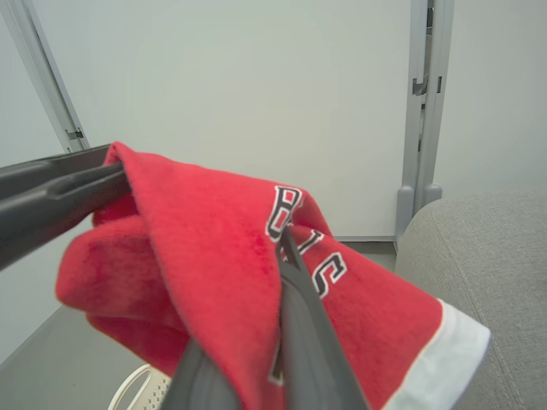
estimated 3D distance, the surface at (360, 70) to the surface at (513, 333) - 580 millimetres.
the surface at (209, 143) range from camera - 798 millimetres.
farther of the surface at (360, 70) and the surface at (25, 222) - The surface at (360, 70).
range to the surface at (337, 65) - 654 millimetres.
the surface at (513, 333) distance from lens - 256 millimetres.
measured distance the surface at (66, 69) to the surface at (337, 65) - 768 millimetres.
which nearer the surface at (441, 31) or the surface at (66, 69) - The surface at (441, 31).
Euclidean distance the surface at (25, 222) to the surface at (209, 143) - 749 millimetres.
